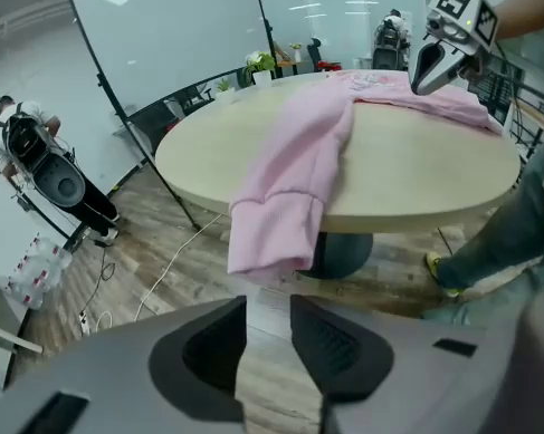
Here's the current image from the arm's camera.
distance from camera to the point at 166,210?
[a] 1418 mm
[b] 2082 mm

a

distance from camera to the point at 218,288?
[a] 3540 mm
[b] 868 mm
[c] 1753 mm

b

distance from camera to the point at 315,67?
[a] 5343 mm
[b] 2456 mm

b

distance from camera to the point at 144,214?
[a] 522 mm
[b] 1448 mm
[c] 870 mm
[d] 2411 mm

b

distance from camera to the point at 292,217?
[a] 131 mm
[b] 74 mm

a

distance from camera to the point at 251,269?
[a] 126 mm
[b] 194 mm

a

